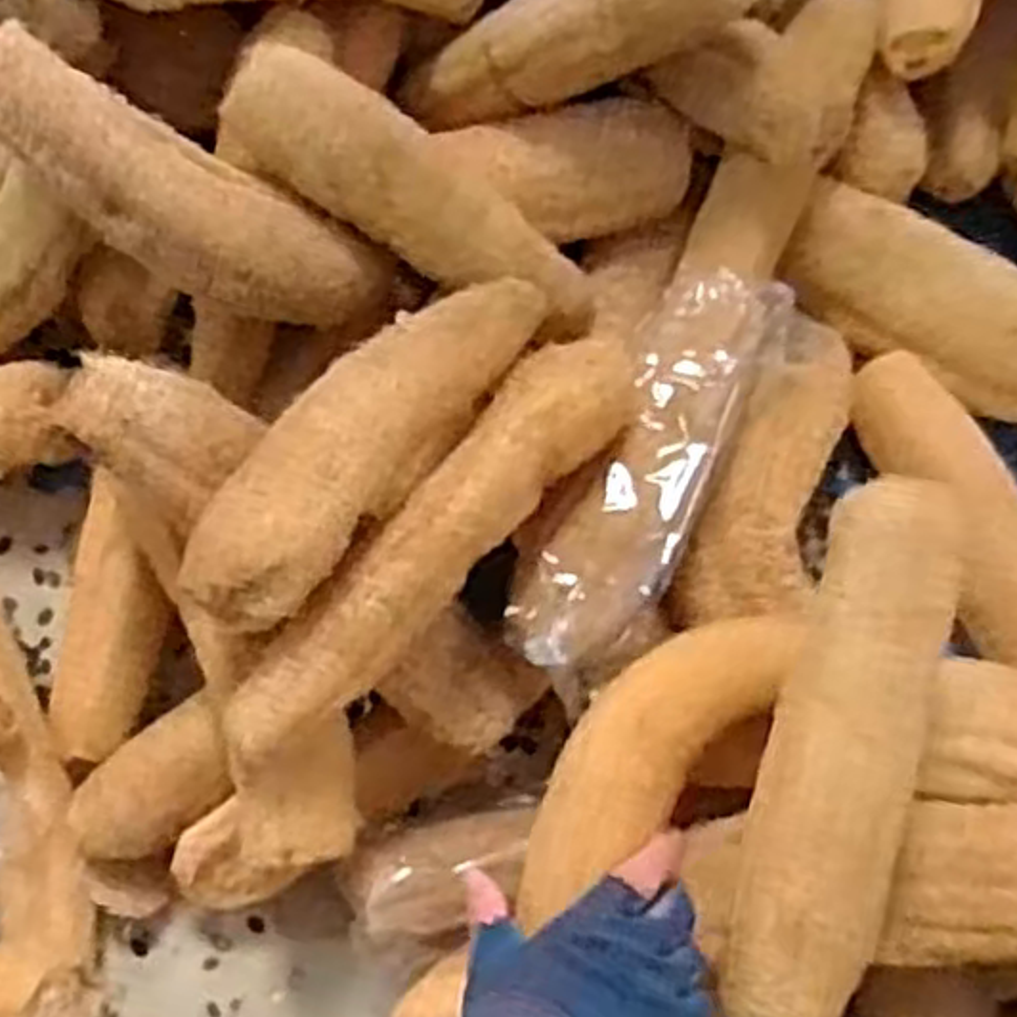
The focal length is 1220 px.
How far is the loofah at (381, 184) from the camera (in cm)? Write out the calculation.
Endpoints: (232, 79), (588, 305)
Actual span ≈ 23.6 cm
Apparent span = sqrt((588 - 232)^2 + (305 - 79)^2) = 422 px
Distance = focal length * actual span / apparent span = 1220 * 23.6 / 422 = 68.2 cm
